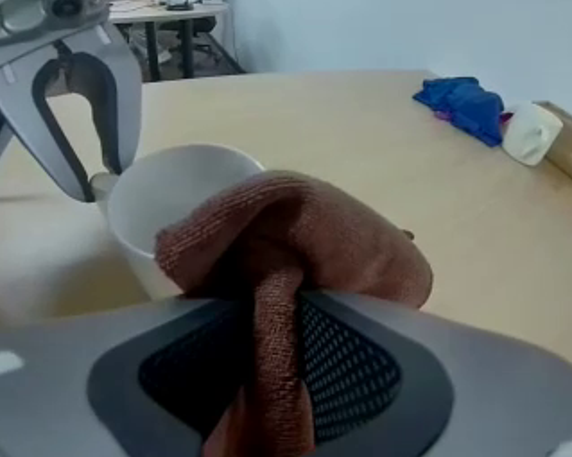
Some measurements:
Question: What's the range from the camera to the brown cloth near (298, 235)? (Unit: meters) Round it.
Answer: 0.10

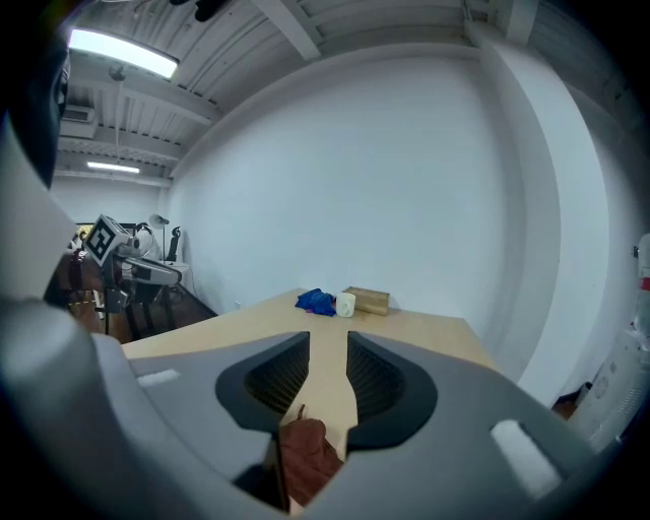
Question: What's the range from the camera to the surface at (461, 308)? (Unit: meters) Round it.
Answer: 0.58

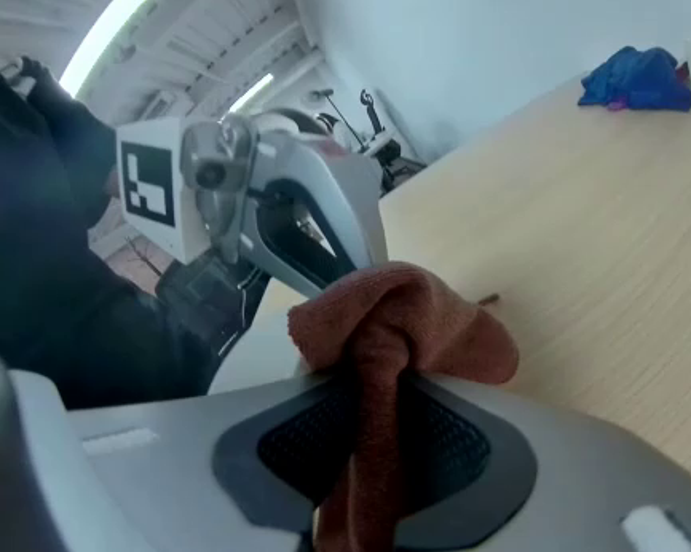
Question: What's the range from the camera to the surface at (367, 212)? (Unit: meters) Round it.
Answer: 0.13

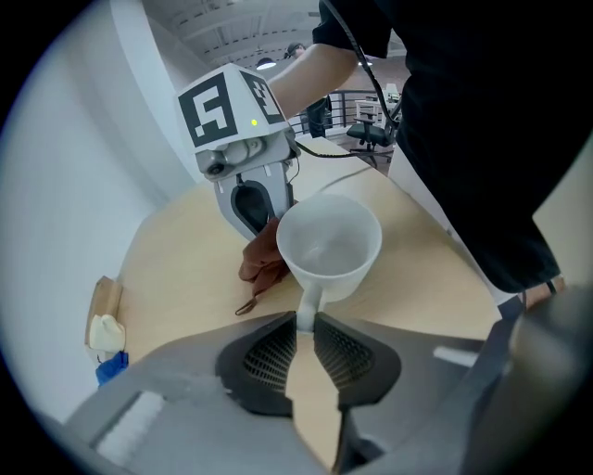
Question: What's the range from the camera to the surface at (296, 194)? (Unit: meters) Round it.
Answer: 0.33

